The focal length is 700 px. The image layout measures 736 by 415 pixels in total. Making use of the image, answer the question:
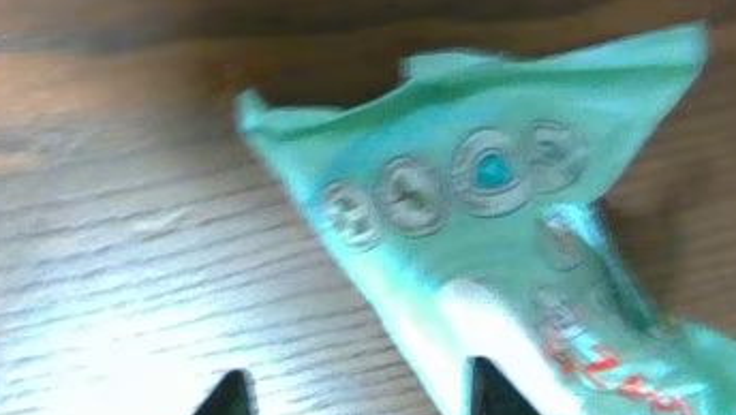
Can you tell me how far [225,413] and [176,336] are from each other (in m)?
0.078

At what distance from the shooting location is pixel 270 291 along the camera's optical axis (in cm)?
15.7

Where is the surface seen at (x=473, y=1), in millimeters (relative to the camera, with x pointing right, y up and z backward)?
(23, 46, -152)

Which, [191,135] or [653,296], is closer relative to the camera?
[191,135]

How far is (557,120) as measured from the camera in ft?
0.500

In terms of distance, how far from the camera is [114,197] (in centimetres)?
14.7

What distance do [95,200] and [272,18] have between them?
0.054 m

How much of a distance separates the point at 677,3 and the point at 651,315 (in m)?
0.075

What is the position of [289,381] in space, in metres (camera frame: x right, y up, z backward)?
(-0.018, -0.040, -0.162)

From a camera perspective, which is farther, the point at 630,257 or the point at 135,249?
the point at 630,257

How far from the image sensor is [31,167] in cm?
14.2

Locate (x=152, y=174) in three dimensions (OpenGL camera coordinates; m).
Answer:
(-0.046, 0.007, -0.147)

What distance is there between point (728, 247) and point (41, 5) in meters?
0.169

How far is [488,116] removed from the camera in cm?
14.8

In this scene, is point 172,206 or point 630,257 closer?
point 172,206

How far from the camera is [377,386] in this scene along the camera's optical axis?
167mm

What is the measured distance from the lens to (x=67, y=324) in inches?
5.91

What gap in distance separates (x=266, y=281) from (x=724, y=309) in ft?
0.381

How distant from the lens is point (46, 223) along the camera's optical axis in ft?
0.475

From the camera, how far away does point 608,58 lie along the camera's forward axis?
16.0cm
